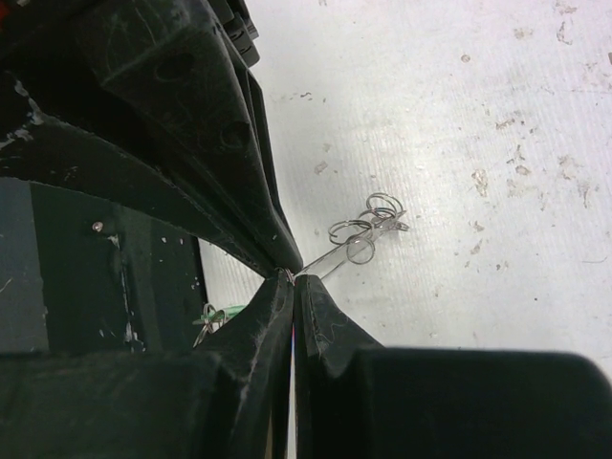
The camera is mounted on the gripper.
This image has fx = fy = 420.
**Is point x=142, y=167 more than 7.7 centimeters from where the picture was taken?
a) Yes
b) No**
a

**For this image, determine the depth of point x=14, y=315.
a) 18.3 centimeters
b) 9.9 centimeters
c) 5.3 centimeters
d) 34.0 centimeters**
d

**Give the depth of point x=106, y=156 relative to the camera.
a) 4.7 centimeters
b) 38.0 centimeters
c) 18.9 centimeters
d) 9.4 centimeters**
d

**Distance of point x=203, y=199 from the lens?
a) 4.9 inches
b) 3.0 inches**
a

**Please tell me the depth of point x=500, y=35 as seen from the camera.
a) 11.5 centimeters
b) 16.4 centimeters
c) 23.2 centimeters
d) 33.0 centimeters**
d

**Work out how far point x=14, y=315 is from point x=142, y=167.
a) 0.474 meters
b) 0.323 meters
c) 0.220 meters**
b

